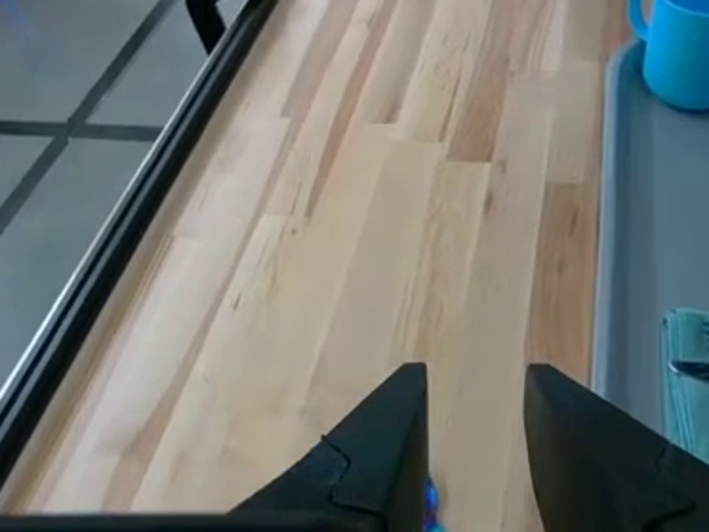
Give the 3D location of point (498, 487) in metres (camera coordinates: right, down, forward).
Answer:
(0.081, 0.125, 0.336)

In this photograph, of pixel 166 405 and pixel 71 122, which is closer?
pixel 166 405

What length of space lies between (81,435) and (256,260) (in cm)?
16.8

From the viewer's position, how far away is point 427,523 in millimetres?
333

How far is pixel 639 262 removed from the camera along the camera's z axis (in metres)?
0.40

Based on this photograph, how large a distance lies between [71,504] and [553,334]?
1.048ft

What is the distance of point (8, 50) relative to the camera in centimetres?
266.7

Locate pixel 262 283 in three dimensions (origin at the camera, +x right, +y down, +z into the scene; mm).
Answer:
(-67, 13, 470)

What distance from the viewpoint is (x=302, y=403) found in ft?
1.31

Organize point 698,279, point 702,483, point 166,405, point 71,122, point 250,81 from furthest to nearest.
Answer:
point 71,122 > point 250,81 > point 166,405 > point 698,279 > point 702,483

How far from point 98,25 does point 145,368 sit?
2.58 metres

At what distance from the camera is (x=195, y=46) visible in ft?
7.76

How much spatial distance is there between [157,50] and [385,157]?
7.041 ft

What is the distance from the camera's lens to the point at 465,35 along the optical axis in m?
0.61

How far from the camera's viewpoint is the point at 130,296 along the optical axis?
49.1cm

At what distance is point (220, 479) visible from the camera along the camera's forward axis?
38.2 centimetres

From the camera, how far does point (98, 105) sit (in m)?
2.26

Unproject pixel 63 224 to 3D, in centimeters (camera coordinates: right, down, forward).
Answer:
(-83.4, -11.9, 189.8)

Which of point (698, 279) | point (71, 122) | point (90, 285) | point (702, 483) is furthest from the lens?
point (71, 122)

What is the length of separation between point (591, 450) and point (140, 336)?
1.433 ft

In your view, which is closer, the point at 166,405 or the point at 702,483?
the point at 702,483

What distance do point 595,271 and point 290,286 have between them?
218mm

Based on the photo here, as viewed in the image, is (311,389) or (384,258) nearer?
(311,389)
